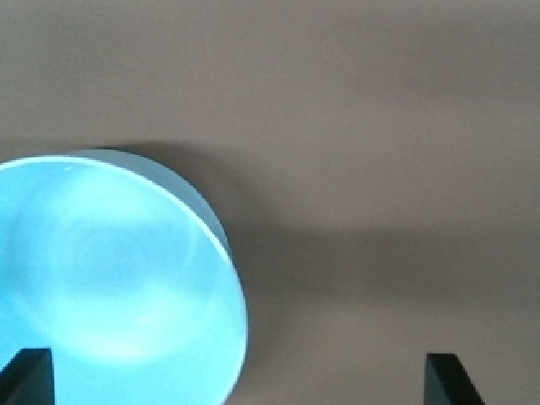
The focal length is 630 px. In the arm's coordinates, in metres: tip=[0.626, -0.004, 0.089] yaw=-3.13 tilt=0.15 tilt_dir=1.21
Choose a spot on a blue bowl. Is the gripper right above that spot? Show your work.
Blue bowl: pixel (79, 299)
Where the gripper would land: (269, 226)
Gap right in the picture ≈ -0.080 m
Gap up in the picture ≈ -0.032 m
Picture right, in the arm's axes = (cos(yaw), sin(yaw)) = (cos(-3.13), sin(-3.13)) = (-1.000, -0.012)
Picture up, in the arm's axes = (-sin(yaw), cos(yaw)) = (0.012, -1.000)
Move = gap right × picture right + gap up × picture up = -0.080 × (-1.000, -0.012) + (-0.032) × (0.012, -1.000) = (0.080, 0.033) m
New position = tip + move = (0.626, -0.004) + (0.080, 0.033) = (0.706, 0.029) m
Distance to move = √(0.080² + 0.033²) = 0.087 m
Lined up (within 0.02 m)? 0.087 ≥ 0.02, so no
